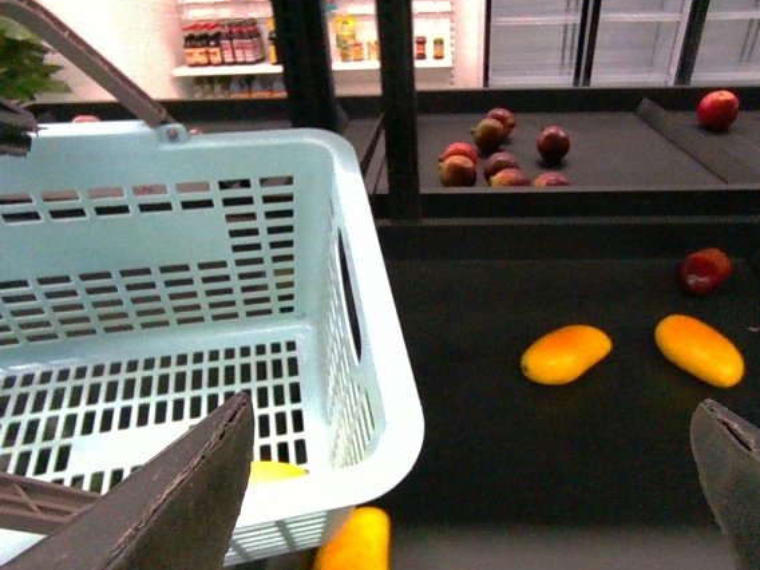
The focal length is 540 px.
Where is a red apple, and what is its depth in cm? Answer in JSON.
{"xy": [705, 268], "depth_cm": 77.7}
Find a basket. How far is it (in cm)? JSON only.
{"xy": [360, 371], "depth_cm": 29.4}
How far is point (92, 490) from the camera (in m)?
0.380
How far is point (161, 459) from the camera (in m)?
0.078
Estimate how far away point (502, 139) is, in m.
1.043
